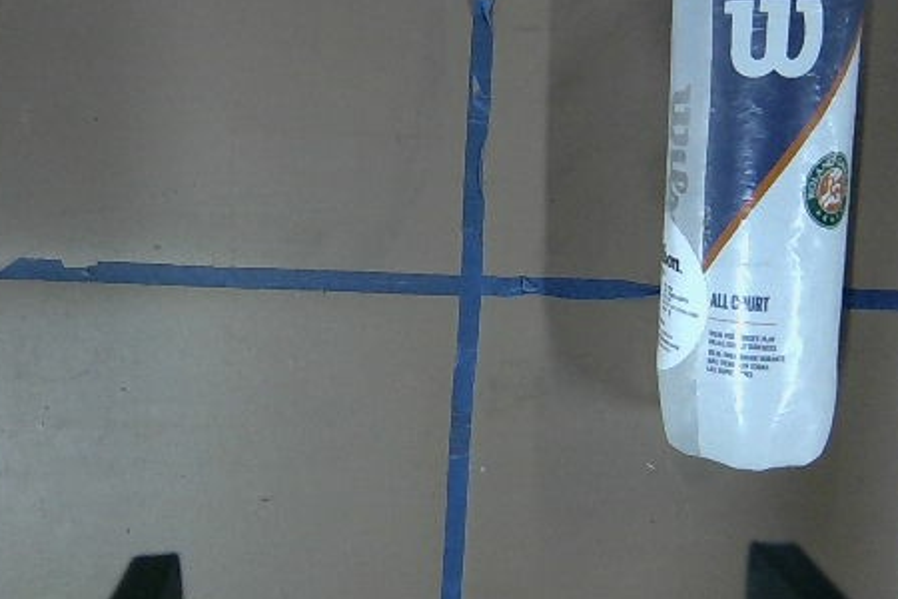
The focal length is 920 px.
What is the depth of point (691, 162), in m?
0.382
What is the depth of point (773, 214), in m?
0.369
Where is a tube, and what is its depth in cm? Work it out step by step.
Location: (759, 206)
Edges: (665, 201), (848, 209)
Size in the image = sqrt((848 - 665)**2 + (209 - 201)**2) = 183 px
True size ~ 7.2 cm
Distance from the camera = focal length * true size / size in the image = 920 * 7.2 / 183 = 36.2 cm
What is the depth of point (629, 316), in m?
0.445
